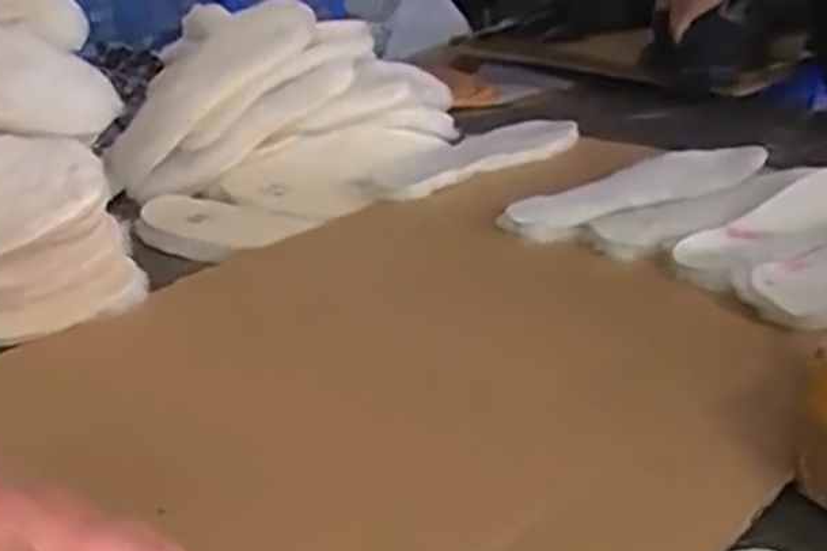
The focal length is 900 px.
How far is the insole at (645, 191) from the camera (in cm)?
86.5
